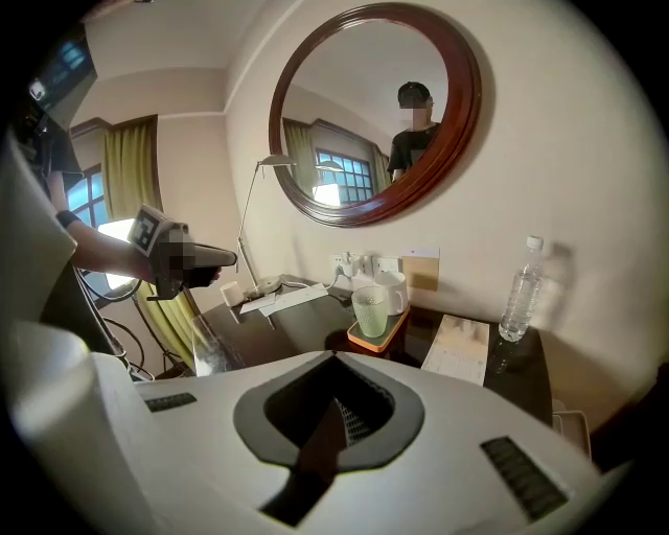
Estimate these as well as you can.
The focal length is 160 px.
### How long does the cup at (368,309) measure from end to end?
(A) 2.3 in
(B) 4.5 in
(B)

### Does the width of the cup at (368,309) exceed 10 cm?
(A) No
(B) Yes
(A)

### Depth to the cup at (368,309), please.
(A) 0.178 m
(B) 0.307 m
(B)

